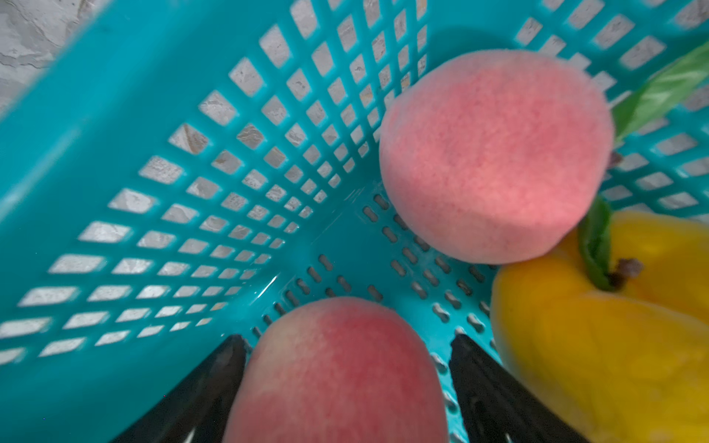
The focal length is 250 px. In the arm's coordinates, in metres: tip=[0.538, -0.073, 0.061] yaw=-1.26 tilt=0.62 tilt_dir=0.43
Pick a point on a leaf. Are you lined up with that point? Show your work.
Leaf: pixel (594, 226)
Spot straight below the gripper: (349, 349)
Offset right in the image ≈ 0.081 m
Offset up in the image ≈ 0.042 m
Image right, in the arm's axes = (cos(yaw), sin(yaw)) = (cos(-1.26), sin(-1.26)) = (0.306, -0.952)
Image up, in the arm's axes = (-sin(yaw), cos(yaw)) = (0.952, 0.306)
Move = offset right × image right + offset up × image up = 0.081 × (0.306, -0.952) + 0.042 × (0.952, 0.306) = (0.065, -0.064) m
New position = tip + move = (0.538, -0.073) + (0.065, -0.064) = (0.603, -0.137) m
Length of the move = √(0.065² + (-0.064)²) = 0.091 m
Lined up (within 0.02 m)? 0.091 ≥ 0.02, so no
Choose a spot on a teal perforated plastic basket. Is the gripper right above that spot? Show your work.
Teal perforated plastic basket: pixel (195, 208)
Spot straight below the gripper: (349, 349)
Offset right in the image ≈ -0.046 m
Offset up in the image ≈ 0.049 m
Image right, in the arm's axes = (cos(yaw), sin(yaw)) = (cos(-1.26), sin(-1.26)) = (0.306, -0.952)
Image up, in the arm's axes = (-sin(yaw), cos(yaw)) = (0.952, 0.306)
Move = offset right × image right + offset up × image up = -0.046 × (0.306, -0.952) + 0.049 × (0.952, 0.306) = (0.033, 0.059) m
New position = tip + move = (0.538, -0.073) + (0.033, 0.059) = (0.571, -0.014) m
Length of the move = √(0.033² + 0.059²) = 0.068 m
Lined up (within 0.02 m)? 0.068 ≥ 0.02, so no
